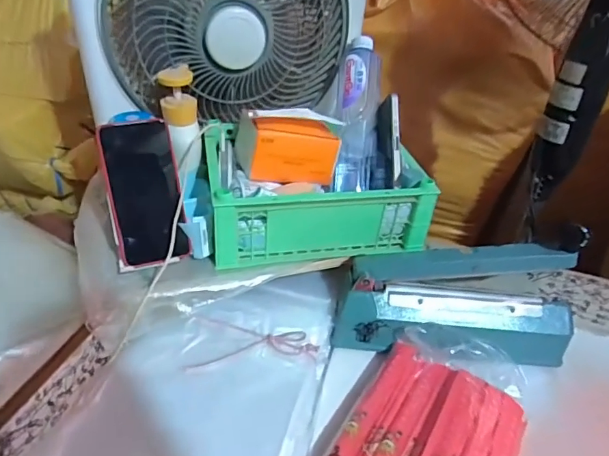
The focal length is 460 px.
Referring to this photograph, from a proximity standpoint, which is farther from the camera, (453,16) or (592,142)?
(592,142)

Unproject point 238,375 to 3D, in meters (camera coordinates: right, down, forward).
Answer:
(-0.076, 0.169, 0.527)

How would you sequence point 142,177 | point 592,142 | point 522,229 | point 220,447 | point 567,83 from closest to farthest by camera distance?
point 220,447, point 142,177, point 567,83, point 522,229, point 592,142

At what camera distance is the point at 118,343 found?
52.6 centimetres

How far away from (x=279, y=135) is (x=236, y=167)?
96 mm

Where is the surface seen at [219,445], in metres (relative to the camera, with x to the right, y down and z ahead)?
(-0.087, 0.222, 0.470)

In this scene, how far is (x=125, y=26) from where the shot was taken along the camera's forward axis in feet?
1.920

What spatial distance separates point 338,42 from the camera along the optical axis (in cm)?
67.9

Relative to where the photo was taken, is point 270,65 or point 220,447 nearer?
point 220,447

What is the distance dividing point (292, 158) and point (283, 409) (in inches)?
12.13

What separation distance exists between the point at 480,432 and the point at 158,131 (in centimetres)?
48.4

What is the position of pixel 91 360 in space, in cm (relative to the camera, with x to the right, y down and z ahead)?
(-23.1, 14.4, 49.9)

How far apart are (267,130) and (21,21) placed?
2.219 ft

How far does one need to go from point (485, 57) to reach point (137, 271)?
728 millimetres

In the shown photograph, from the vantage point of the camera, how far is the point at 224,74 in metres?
0.646

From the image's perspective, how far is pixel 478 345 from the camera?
22.24 inches

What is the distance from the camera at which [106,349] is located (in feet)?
1.686

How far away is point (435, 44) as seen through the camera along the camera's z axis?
901mm

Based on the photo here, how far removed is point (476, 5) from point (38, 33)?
0.826 meters

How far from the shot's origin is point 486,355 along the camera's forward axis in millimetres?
563

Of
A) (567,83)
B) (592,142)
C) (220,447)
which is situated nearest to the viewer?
(220,447)

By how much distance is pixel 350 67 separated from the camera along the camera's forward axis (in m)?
0.651

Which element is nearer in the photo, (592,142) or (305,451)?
(305,451)
